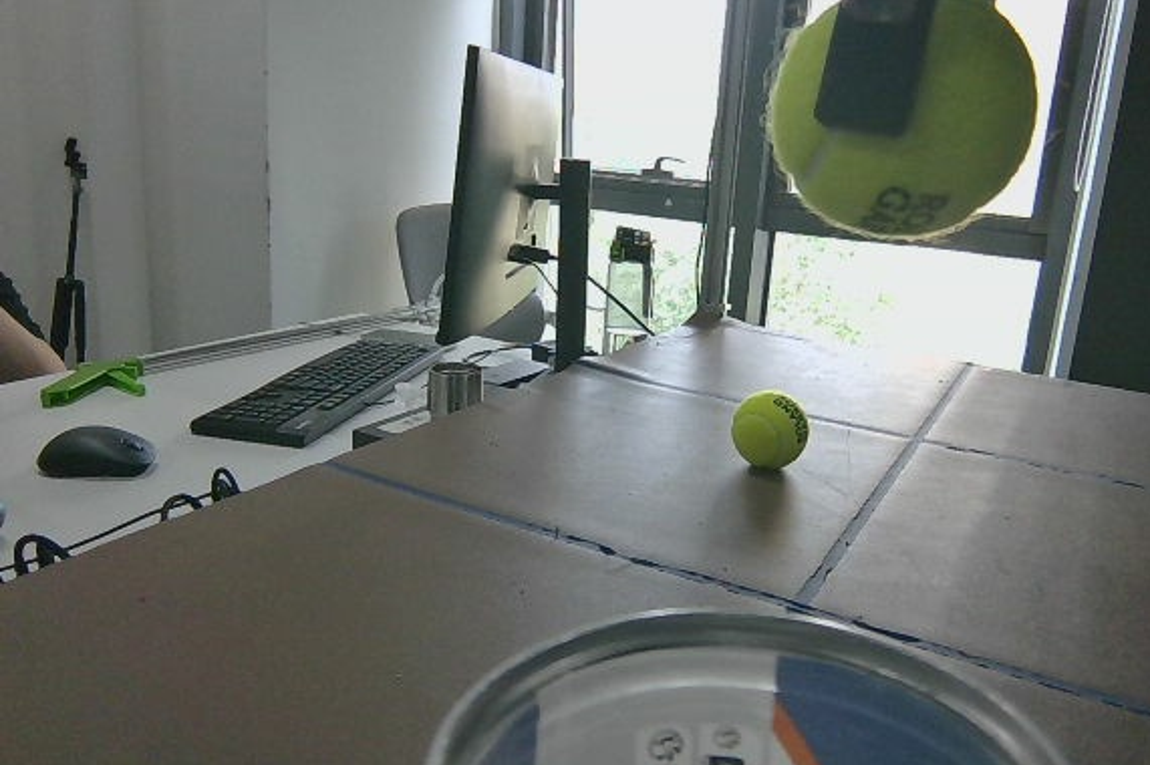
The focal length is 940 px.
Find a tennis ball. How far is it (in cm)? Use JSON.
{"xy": [772, 427], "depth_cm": 79.7}
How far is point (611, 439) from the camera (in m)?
0.867
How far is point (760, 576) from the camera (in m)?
0.622
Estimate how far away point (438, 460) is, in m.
0.780
